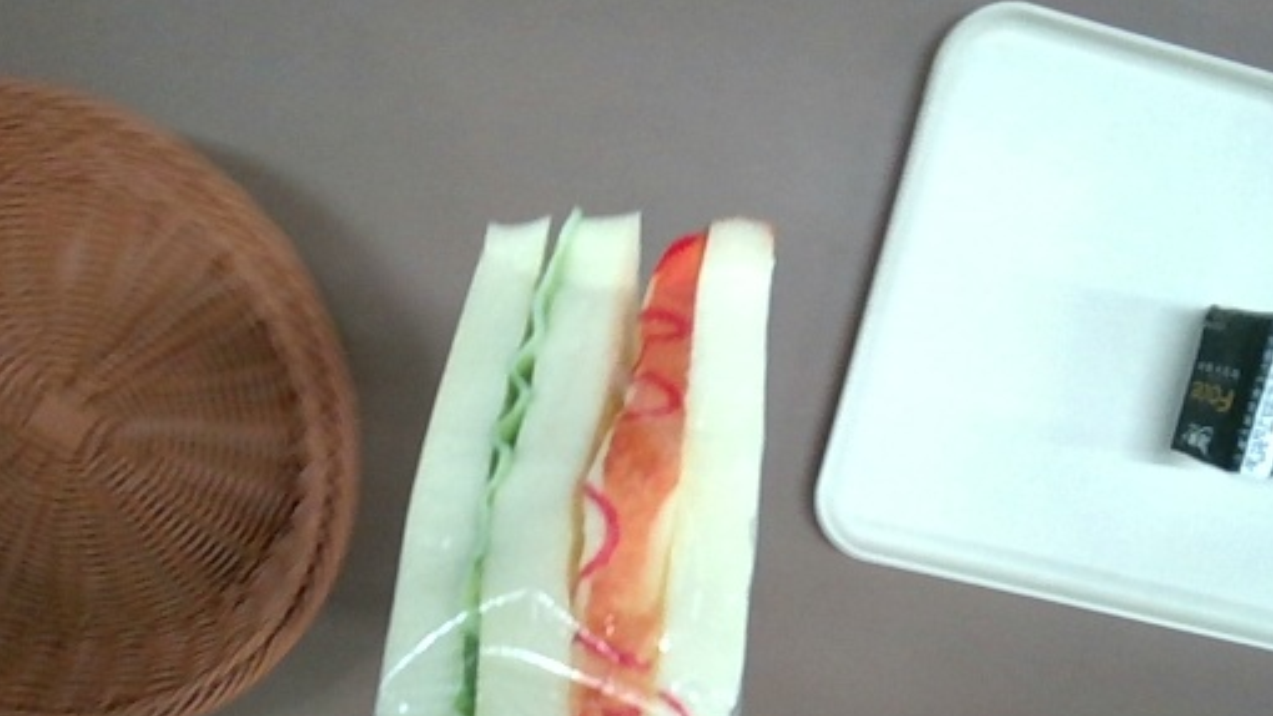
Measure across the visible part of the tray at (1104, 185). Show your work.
Real size ≈ 26.9 cm
Edges: (1135, 616), (1256, 71)
Size in pixels = √((1256 − 1135)² + (616 − 71)²) = 558 px
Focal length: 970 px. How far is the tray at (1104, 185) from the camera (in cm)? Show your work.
Distance from the camera = focal length × real size ÷ size in pixels = 970 × 26.9 ÷ 558 = 46.8 cm
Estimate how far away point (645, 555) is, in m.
0.126
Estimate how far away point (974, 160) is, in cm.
44.9
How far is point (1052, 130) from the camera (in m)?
0.448
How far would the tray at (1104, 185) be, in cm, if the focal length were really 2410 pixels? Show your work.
Distance from the camera = focal length × real size ÷ size in pixels = 2410 × 26.9 ÷ 558 = 116.2 cm
